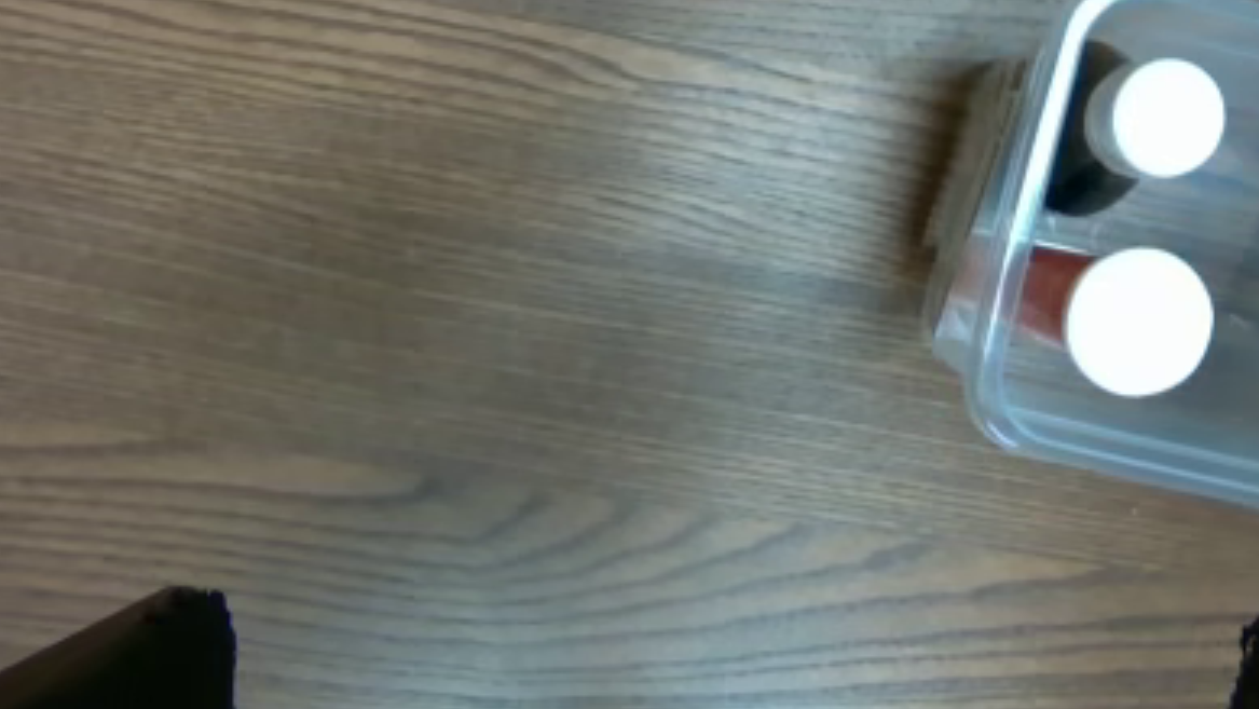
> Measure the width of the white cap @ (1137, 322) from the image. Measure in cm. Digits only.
3.4
